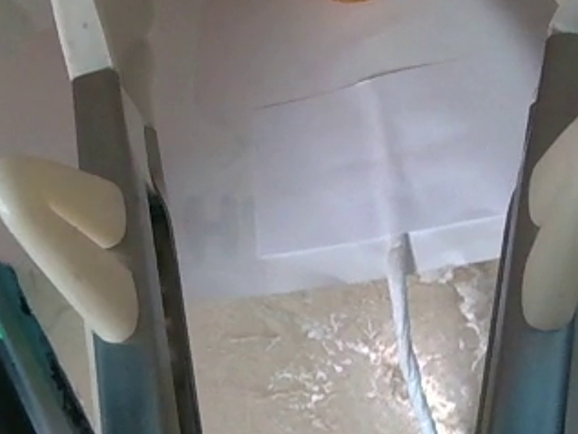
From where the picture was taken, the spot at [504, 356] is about 7.3cm away.
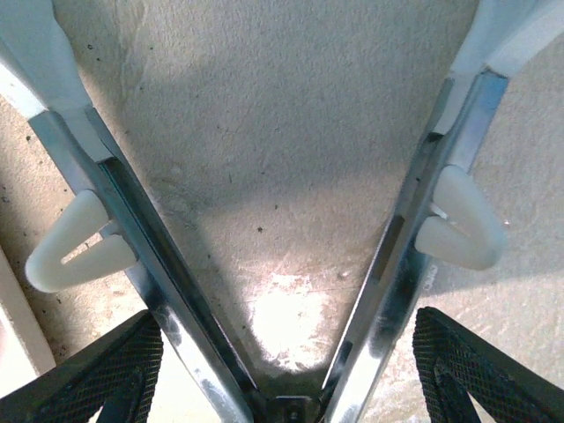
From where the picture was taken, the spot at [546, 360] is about 10.9cm away.
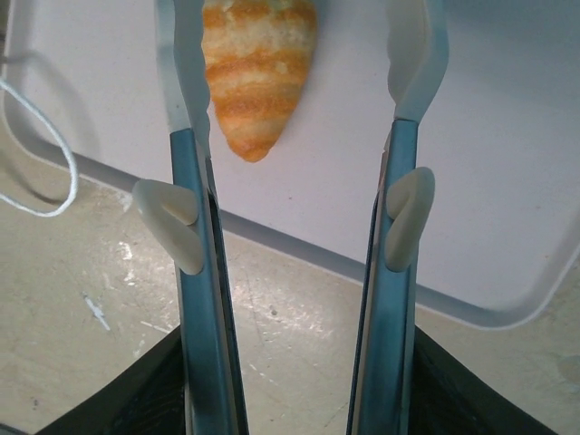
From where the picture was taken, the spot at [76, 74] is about 23.7cm away.
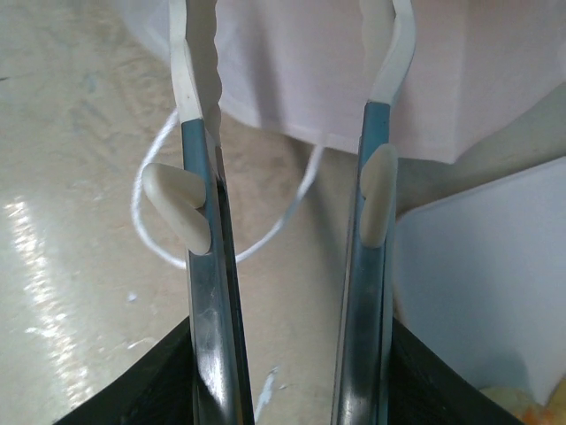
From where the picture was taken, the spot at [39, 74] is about 21.6cm away.
